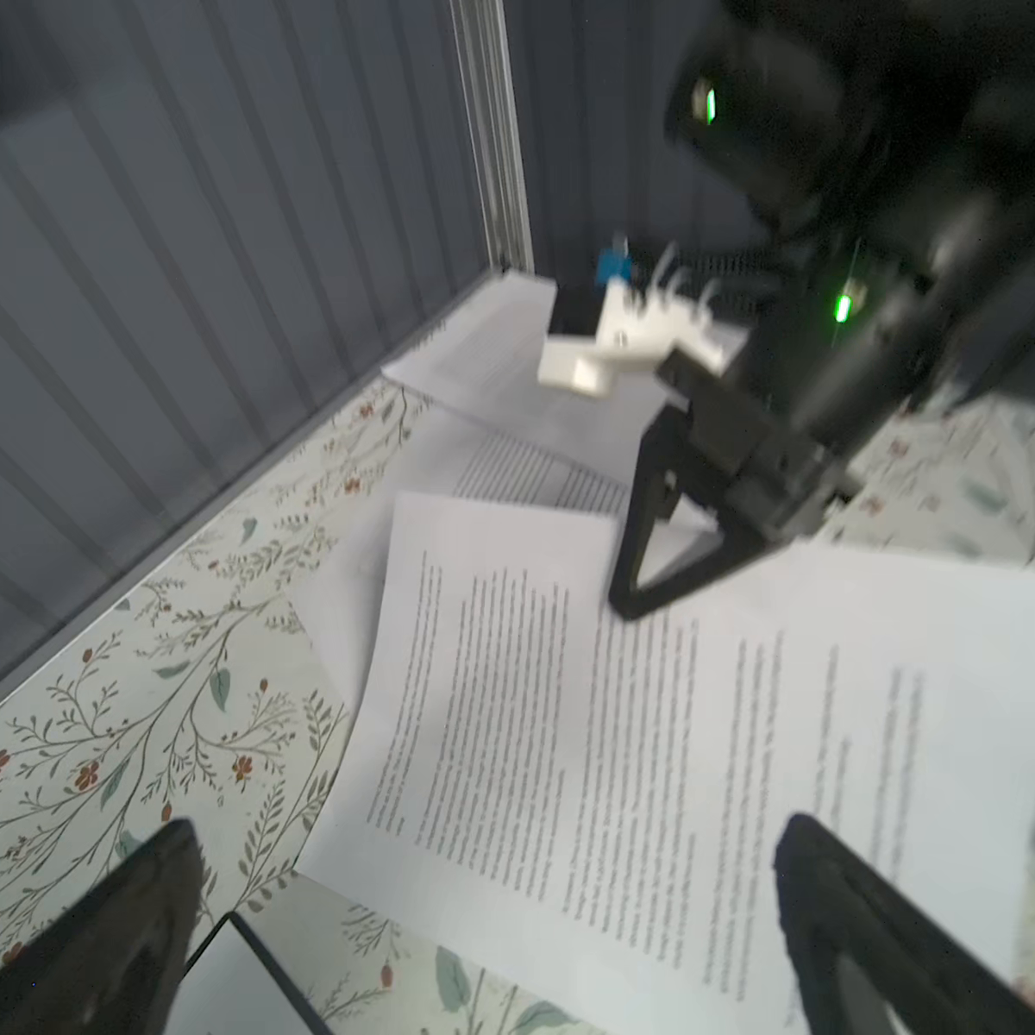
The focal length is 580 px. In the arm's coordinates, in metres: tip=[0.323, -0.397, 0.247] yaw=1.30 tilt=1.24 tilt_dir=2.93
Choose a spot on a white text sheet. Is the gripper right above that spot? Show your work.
White text sheet: at (643, 761)
Going straight down, the gripper lands at: (572, 1018)
Gap right in the image ~ 0.046 m
Gap up in the image ~ 0.081 m
Image right, in the arm's axes = (cos(yaw), sin(yaw)) = (cos(1.30), sin(1.30)) = (0.267, 0.964)
Image up, in the arm's axes = (-sin(yaw), cos(yaw)) = (-0.964, 0.267)
Move = gap right * image right + gap up * image up = 0.046 * (0.267, 0.964) + 0.081 * (-0.964, 0.267) = (-0.066, 0.066) m
Goal = tip + move = (0.323, -0.397) + (-0.066, 0.066) = (0.257, -0.331) m
Length of the move = sqrt((-0.066)**2 + 0.066**2) = 0.093 m
Lined up (within 0.02 m)? 0.093 >= 0.02, so no
